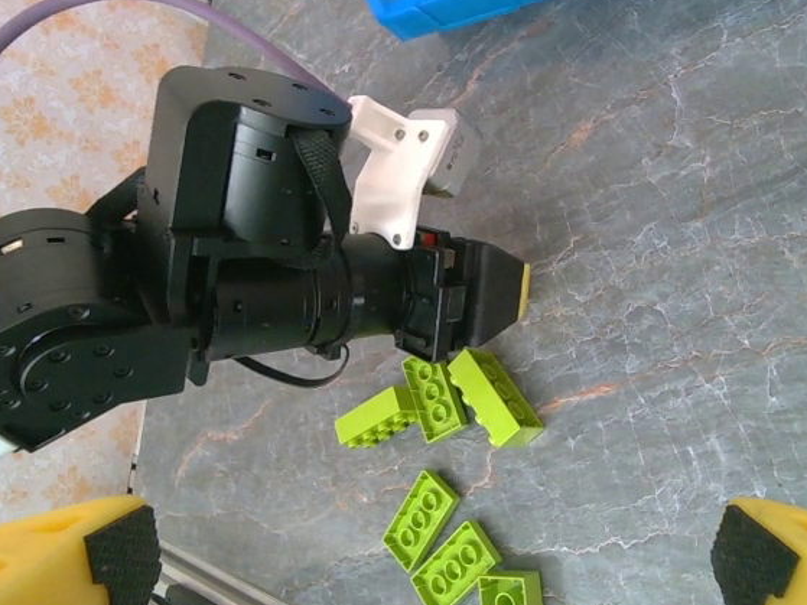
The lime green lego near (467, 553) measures 3.1 centimeters across.
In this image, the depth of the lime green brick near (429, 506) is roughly 38.6 centimeters.
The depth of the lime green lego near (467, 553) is 36.2 centimeters.
